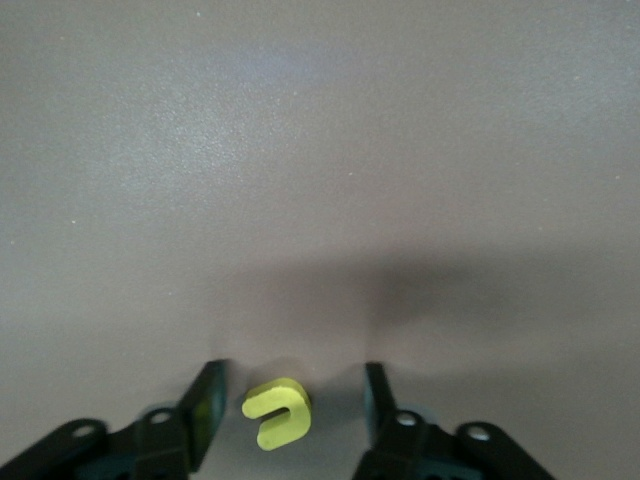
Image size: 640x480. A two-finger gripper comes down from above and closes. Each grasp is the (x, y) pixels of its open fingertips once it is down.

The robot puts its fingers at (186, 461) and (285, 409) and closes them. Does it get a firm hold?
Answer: No

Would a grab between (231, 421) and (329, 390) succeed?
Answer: Yes

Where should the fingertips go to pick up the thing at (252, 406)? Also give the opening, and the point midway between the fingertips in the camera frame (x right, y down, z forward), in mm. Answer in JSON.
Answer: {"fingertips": [[230, 430], [332, 381]], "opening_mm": 46, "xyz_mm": [-17, 66, 154]}

